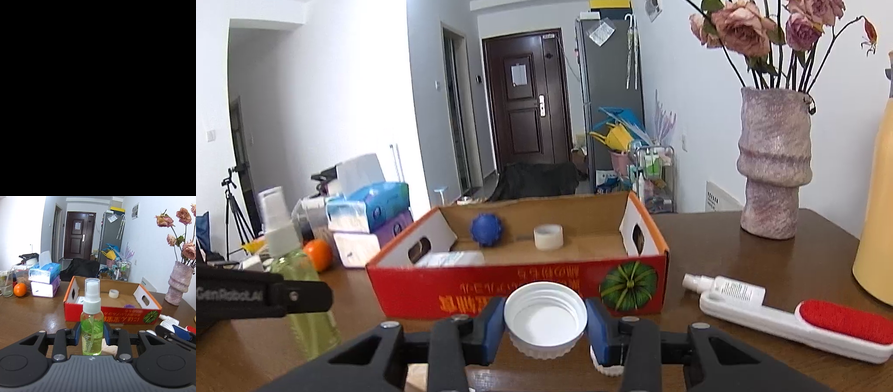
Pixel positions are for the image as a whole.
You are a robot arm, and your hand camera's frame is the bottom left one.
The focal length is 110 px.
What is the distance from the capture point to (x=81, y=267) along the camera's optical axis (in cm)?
172.2

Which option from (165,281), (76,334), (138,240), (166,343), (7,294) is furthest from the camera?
(138,240)

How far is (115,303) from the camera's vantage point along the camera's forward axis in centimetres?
48.2

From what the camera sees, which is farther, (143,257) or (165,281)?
(143,257)

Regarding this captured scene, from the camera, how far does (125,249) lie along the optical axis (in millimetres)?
2417

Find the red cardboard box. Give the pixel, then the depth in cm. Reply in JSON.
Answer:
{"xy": [108, 315], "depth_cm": 33.5}

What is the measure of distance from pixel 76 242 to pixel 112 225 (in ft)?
7.01

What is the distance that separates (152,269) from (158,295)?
776 millimetres

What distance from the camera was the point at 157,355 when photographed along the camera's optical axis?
55 mm

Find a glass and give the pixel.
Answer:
[5, 283]

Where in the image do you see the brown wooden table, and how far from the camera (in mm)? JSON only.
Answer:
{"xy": [17, 316], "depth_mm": 308}

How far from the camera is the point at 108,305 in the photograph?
45.4 cm

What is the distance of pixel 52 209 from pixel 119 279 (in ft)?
8.77

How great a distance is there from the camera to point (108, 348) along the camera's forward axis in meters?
0.24

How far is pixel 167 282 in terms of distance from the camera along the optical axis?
97.7 centimetres

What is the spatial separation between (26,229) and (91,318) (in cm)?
297.1

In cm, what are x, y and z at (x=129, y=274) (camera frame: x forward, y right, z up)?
(206.6, 60.3, 36.5)

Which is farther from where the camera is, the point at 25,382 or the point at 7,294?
the point at 7,294

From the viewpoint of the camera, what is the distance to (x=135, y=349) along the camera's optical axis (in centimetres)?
26.6

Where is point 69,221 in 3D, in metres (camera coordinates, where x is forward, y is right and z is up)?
(3.795, -1.107, 2.951)

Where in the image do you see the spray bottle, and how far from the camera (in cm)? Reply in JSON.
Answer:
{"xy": [92, 328], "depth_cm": 12.8}
